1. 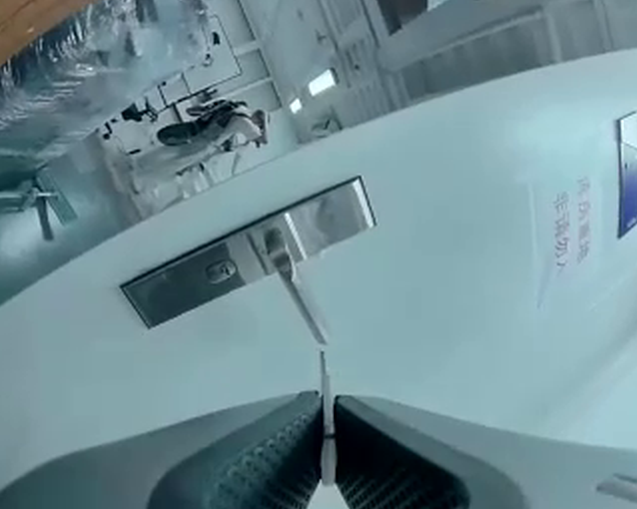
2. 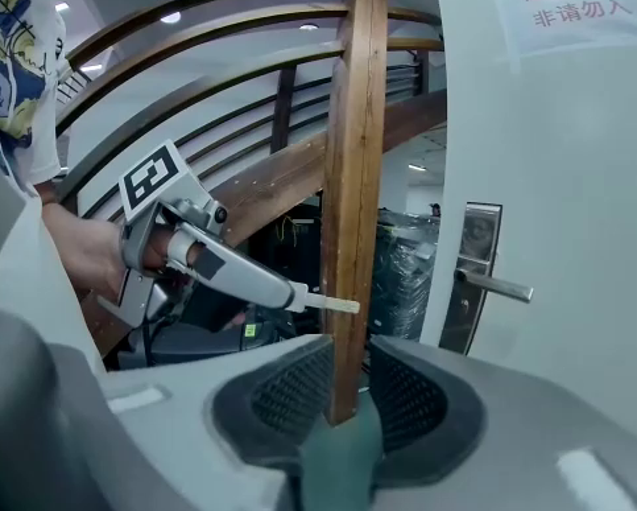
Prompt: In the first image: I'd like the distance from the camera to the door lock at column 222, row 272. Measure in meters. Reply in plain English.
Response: Approximately 0.354 metres.

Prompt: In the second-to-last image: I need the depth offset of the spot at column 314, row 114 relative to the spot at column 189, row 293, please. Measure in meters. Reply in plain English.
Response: 3.292 metres, approximately.

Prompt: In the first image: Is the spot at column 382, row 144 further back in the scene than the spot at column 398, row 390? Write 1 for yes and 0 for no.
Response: 0

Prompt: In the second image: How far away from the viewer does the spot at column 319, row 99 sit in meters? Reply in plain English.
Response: It's 1.674 metres away.

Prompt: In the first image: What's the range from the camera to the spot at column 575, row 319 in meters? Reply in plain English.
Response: 0.567 metres or so.

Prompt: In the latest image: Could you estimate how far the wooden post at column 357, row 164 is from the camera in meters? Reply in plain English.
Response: It's roughly 0.577 metres from the lens.

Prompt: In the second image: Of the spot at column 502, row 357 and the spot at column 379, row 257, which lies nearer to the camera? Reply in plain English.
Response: Pretty sure it's the spot at column 502, row 357.

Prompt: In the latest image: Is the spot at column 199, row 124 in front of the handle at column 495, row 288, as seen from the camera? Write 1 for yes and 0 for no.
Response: 0

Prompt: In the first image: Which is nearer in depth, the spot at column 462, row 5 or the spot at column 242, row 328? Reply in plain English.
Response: It looks like the spot at column 242, row 328 is nearer.

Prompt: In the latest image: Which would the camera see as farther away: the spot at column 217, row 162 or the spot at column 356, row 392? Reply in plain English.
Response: The spot at column 217, row 162 is the more distant one.

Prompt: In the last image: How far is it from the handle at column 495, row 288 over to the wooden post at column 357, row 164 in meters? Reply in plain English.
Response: Approximately 0.511 metres.

